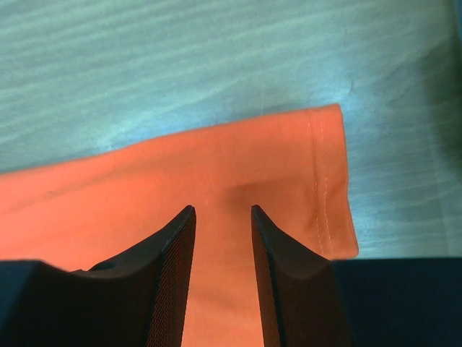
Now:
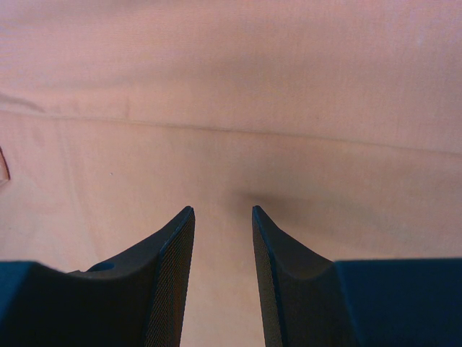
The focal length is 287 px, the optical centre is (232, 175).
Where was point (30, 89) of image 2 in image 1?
out of view
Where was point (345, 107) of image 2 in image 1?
hidden
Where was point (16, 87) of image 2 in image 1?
out of view
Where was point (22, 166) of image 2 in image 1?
out of view
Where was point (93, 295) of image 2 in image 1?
on the gripper
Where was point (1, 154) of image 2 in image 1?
out of view
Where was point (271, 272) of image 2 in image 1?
on the gripper
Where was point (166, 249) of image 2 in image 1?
on the gripper
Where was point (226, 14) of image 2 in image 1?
[54, 203]
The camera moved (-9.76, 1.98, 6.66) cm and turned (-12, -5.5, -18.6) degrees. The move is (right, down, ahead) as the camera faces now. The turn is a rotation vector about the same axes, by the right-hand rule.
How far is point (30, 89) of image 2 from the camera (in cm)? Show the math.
Same point in image 1: out of view, so can't triangulate
Depth by eye: about 20.2 cm
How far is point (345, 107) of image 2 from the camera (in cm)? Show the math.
Same point in image 1: hidden, so can't triangulate
Depth by eye: about 13.7 cm
